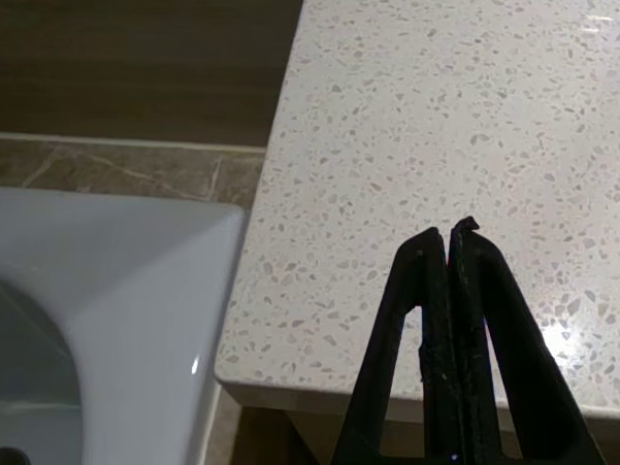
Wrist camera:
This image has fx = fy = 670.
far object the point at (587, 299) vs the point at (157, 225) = The point at (157, 225).
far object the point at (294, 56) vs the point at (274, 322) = The point at (294, 56).
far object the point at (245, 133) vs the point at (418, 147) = The point at (245, 133).
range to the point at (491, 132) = 12.5 inches.
